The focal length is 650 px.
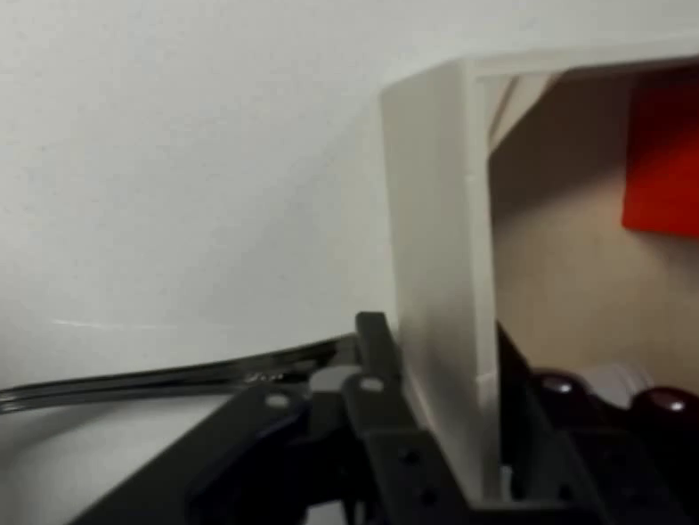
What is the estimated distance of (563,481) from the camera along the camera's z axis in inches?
3.97

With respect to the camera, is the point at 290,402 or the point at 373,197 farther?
the point at 373,197

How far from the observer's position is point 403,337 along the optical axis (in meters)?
0.187

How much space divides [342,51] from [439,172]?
0.058 metres

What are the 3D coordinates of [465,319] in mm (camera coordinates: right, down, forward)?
(24, 12, 137)

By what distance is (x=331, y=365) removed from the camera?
0.182m

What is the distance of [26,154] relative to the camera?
0.168m

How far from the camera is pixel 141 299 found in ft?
0.588

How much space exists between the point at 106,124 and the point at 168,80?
2.0cm

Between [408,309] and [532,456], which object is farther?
[408,309]

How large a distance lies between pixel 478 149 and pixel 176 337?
10.3cm

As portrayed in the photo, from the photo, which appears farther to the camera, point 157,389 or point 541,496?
point 157,389

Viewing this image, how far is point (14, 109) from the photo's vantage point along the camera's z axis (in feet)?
0.545

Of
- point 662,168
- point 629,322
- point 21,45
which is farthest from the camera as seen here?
point 629,322

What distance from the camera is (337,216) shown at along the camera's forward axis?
186mm

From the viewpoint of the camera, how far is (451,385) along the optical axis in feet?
0.496

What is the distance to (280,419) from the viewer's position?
0.369 feet

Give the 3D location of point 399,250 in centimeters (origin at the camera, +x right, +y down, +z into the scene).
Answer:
(1.4, -0.3, 18.3)

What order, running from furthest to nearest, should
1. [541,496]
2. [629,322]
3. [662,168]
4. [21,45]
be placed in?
1. [629,322]
2. [662,168]
3. [21,45]
4. [541,496]

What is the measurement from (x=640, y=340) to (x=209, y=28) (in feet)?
0.518

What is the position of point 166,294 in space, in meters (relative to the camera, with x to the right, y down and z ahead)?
(-0.051, 0.009, 0.181)

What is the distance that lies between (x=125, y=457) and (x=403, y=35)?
144 mm

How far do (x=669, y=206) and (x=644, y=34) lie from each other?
50mm
